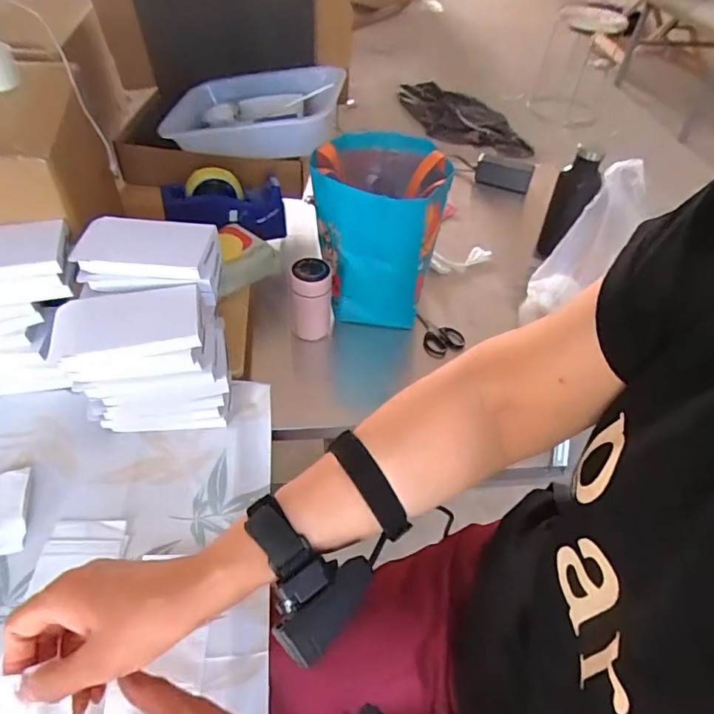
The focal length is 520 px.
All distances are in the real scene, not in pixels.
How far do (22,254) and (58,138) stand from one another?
0.874 ft

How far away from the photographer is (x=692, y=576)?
0.210 meters

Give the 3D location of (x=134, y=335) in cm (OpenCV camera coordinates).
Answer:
(-25.9, -2.4, 60.5)

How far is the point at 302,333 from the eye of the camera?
85.1 cm

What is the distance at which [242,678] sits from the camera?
488 millimetres

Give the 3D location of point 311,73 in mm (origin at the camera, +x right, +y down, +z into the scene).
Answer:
(-99, -616, 1132)

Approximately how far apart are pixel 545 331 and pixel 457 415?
81 mm

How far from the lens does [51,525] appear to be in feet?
1.871

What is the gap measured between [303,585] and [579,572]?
0.530 ft

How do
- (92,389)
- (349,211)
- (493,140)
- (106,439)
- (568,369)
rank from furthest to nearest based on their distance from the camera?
(493,140) → (349,211) → (106,439) → (92,389) → (568,369)

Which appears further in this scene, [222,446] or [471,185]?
[471,185]

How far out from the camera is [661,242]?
276mm

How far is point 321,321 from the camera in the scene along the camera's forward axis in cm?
83.5

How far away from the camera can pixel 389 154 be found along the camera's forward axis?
2.905 feet

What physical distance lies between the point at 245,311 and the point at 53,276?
29.3 cm

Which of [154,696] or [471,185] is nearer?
[154,696]

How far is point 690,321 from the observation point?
257 mm

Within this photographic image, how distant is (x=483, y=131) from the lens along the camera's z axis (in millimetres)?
2687

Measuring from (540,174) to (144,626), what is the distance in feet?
4.101

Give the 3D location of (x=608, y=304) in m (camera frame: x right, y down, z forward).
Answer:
(0.143, -0.030, 0.297)

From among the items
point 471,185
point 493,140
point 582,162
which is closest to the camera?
point 582,162

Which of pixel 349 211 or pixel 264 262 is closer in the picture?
pixel 349 211

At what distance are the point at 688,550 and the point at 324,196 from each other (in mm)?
673
